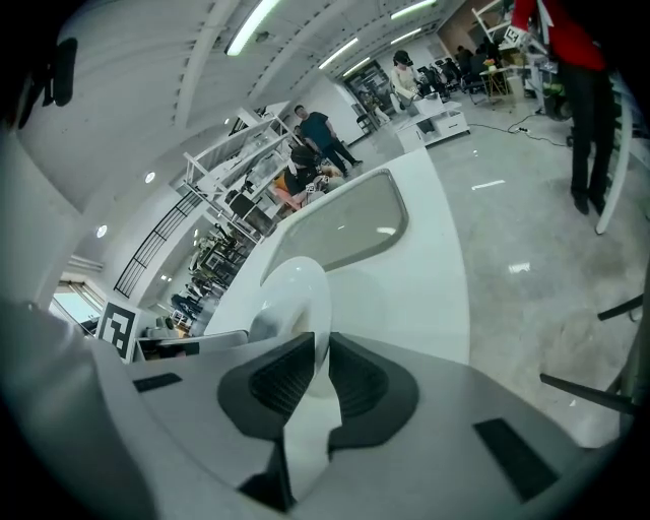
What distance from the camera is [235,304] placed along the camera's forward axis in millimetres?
459

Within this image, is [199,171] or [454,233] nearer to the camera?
[454,233]

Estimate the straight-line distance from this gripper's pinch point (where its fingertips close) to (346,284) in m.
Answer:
0.101

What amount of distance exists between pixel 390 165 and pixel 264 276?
434mm

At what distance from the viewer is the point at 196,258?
2.643 m

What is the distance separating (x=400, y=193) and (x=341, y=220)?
0.124 metres

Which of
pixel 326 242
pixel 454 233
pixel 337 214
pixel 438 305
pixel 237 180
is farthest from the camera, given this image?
pixel 237 180

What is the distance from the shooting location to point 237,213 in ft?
1.969

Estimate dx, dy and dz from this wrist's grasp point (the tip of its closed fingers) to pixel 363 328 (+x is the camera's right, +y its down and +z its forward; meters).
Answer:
(0.047, 0.021, 0.040)

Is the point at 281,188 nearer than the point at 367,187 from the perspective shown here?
No

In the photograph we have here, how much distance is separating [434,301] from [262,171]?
2761 mm

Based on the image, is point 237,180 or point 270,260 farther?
point 237,180

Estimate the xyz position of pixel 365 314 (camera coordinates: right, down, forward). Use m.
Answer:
(0.044, 0.062, 0.155)

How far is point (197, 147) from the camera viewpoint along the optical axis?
3829 mm

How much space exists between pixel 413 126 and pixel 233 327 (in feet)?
8.637

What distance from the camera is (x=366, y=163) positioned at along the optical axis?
2.825 metres

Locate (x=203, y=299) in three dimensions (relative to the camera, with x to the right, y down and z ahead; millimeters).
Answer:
(-3940, 1395, 4140)

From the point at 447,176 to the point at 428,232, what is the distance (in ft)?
5.466

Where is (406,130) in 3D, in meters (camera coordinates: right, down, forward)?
(1.101, -1.686, 1.556)

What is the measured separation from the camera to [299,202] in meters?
1.647

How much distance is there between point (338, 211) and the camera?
0.344 meters

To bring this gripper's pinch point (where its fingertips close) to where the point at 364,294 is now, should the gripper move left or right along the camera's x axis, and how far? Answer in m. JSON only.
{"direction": "right", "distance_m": 0.053}

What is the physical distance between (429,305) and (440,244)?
69 millimetres

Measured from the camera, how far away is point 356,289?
0.183 m

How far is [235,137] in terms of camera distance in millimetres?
1716

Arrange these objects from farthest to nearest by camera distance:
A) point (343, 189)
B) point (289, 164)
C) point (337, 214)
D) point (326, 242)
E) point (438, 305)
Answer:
1. point (289, 164)
2. point (343, 189)
3. point (337, 214)
4. point (326, 242)
5. point (438, 305)

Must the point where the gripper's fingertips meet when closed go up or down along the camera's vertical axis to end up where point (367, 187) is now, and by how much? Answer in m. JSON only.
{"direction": "up", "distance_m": 0.211}
